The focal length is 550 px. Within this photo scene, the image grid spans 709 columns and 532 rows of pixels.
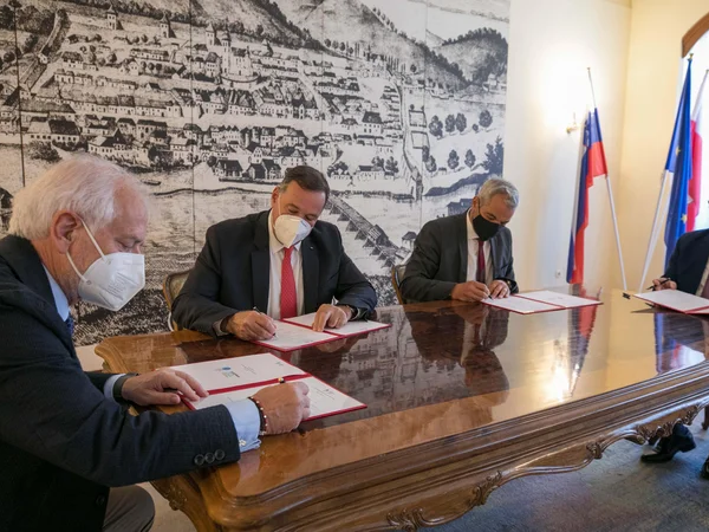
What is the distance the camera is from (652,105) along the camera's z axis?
577 cm

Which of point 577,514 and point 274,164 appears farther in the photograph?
point 274,164

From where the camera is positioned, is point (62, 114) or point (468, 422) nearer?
point (468, 422)

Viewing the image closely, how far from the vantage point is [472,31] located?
15.8 feet

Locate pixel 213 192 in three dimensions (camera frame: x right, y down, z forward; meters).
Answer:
(-0.98, -0.51, 3.83)

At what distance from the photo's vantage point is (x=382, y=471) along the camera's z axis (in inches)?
38.3

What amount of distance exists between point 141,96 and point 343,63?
1.52 meters

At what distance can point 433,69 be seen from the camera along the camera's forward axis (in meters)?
4.66

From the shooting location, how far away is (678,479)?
2.43 m

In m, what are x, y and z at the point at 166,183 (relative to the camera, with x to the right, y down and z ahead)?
(-1.26, -0.55, 3.69)

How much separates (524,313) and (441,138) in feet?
9.29

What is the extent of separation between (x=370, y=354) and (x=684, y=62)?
5.58 m

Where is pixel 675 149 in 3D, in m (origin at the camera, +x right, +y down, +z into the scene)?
(3.11, -1.13, 5.21)

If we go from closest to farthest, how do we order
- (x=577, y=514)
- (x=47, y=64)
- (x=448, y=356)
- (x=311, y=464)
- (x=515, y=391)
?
(x=311, y=464)
(x=515, y=391)
(x=448, y=356)
(x=577, y=514)
(x=47, y=64)

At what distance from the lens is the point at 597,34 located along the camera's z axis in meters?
5.67

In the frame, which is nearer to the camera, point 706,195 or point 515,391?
point 515,391

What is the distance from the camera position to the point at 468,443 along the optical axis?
1074mm

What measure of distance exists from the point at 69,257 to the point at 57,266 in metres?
0.03

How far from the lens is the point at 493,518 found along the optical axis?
213 centimetres

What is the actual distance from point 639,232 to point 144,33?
5203 millimetres

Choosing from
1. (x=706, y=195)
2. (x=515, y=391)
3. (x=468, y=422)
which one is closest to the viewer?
(x=468, y=422)

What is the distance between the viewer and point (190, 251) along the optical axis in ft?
12.6

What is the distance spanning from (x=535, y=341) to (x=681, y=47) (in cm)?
518
